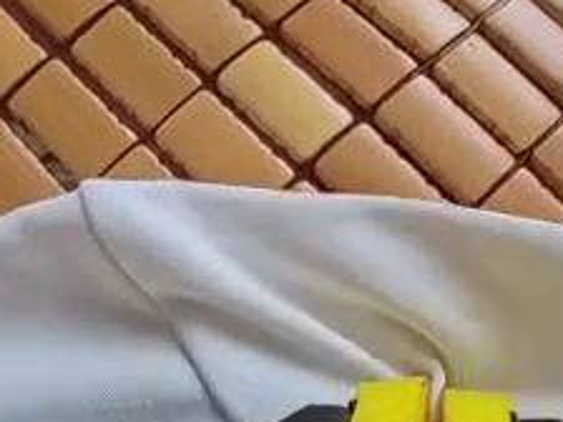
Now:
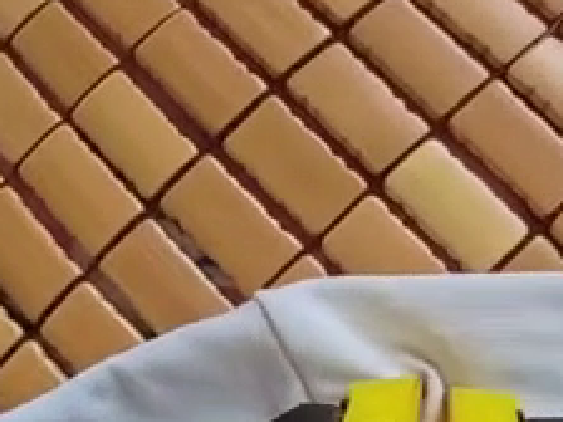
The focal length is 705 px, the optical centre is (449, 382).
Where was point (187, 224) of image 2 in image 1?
[32, 120]
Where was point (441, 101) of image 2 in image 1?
[273, 9]
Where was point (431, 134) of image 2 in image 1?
[264, 37]
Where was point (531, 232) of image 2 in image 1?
[354, 120]
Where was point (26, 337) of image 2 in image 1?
out of view
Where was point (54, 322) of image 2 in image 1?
out of view
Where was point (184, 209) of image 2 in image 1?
[31, 107]
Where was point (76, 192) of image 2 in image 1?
out of view
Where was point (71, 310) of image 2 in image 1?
out of view
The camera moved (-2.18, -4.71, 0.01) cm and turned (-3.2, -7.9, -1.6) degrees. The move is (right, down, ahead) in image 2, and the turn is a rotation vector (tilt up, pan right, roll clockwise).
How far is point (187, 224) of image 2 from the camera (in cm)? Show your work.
Same point in image 1: (32, 120)
Lens distortion: too large to triangulate
Estimated depth ≈ 19.4 cm
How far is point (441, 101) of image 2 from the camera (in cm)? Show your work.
Same point in image 1: (273, 9)
Lens distortion: too large to triangulate
Estimated depth ≈ 20.0 cm
